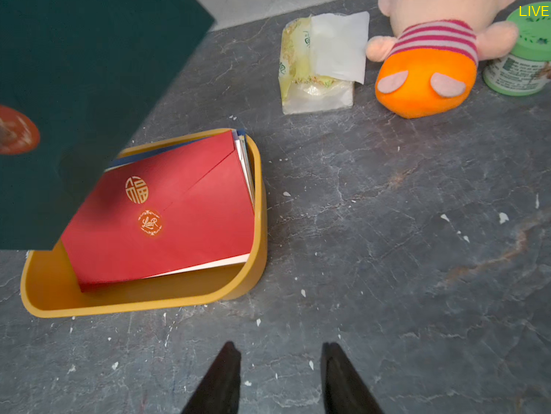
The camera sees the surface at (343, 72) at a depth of 11.2 inches.
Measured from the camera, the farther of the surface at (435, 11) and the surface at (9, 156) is the surface at (435, 11).
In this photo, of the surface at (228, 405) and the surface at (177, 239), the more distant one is the surface at (177, 239).
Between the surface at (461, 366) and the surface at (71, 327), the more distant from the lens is the surface at (71, 327).
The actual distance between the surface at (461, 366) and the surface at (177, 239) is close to 10.3 inches.
